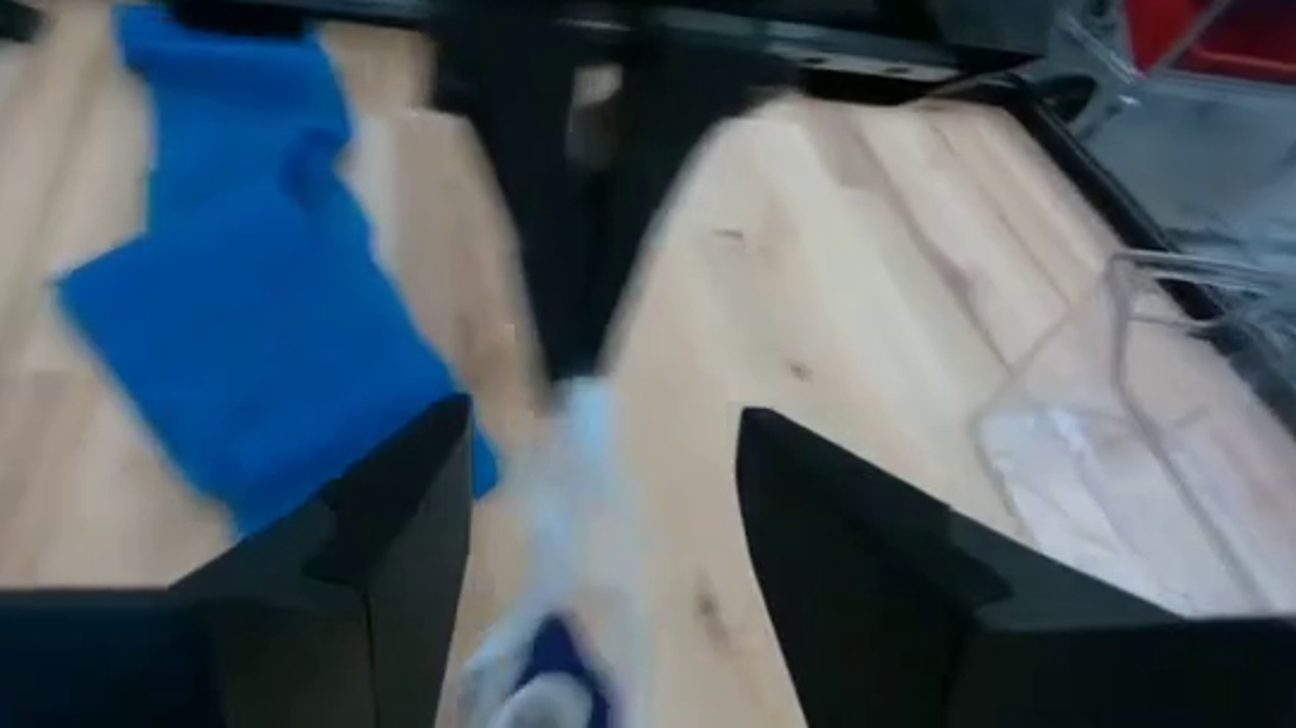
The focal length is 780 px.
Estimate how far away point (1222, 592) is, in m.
0.367
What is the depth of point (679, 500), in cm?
32.8
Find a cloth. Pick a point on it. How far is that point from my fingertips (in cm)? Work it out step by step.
Where the fingertips would meet: pixel (614, 430), depth ≈ 10.9 cm
Cloth: pixel (241, 318), depth ≈ 32.0 cm
Forward = object depth - fingertip depth = 32.0 - 10.9 = 21.1 cm
Right of the fingertips ≈ -13.3 cm
Down from the fingertips ≈ -1.0 cm
Distance = √(forward² + right² + down²) = √(21.1² + (-13.3)² + (-1.0)²) = 25.0 cm
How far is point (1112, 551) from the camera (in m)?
0.367
